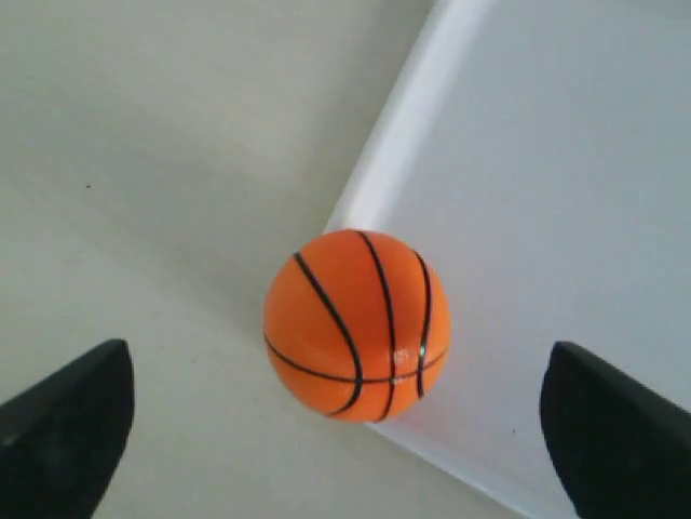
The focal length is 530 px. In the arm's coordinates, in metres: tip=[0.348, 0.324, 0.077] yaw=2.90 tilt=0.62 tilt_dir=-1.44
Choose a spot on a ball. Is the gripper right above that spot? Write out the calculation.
Ball: pixel (356, 325)
Going straight down, the gripper lands at: (361, 375)
Offset right in the image ≈ -0.001 m
Offset up in the image ≈ 0.013 m
Image right, in the arm's axes = (cos(yaw), sin(yaw)) = (cos(2.90), sin(2.90)) = (-0.971, 0.239)
Image up, in the arm's axes = (-sin(yaw), cos(yaw)) = (-0.239, -0.971)
Move = offset right × image right + offset up × image up = -0.001 × (-0.971, 0.239) + 0.013 × (-0.239, -0.971) = (-0.002, -0.013) m
New position = tip + move = (0.348, 0.324) + (-0.002, -0.013) = (0.346, 0.311) m
Distance to move = √((-0.002)² + (-0.013)²) = 0.013 m
Lined up (within 0.02 m)? 0.013 < 0.02, so yes
